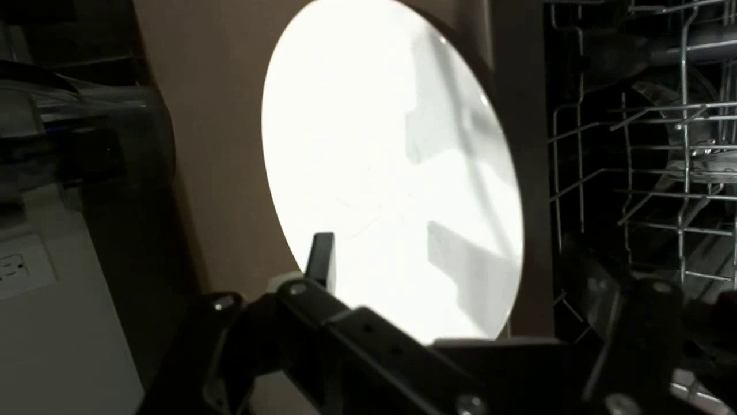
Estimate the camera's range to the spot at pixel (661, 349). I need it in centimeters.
Around 9 cm
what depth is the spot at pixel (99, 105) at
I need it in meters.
Around 0.47 m
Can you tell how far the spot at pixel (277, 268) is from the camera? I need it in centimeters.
Around 39 cm
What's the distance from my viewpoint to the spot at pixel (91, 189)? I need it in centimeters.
Around 51 cm
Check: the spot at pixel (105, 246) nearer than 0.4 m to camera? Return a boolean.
False
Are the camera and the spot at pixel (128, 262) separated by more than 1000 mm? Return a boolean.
False
